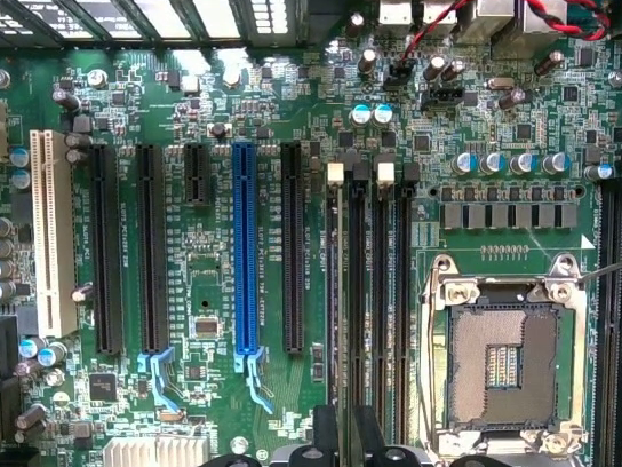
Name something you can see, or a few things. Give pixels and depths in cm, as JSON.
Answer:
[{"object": "motherboard", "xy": [209, 121], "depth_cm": 20.0}]

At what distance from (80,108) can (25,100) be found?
2.4 centimetres

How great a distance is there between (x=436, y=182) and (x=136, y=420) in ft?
0.571

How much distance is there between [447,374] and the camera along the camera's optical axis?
0.203m

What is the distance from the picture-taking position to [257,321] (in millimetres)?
201

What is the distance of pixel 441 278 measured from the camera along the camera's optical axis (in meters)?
0.201

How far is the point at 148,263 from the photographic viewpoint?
0.197 metres

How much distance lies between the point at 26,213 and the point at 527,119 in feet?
0.740

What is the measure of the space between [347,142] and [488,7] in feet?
0.244

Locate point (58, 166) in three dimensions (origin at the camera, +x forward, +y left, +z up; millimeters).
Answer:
(187, 105, 28)

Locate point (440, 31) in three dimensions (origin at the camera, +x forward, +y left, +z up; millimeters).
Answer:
(192, -55, 85)

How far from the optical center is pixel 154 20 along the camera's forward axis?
176 mm

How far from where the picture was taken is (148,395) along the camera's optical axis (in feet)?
0.663

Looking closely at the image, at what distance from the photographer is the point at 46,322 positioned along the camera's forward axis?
0.185 m

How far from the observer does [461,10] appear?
0.611ft
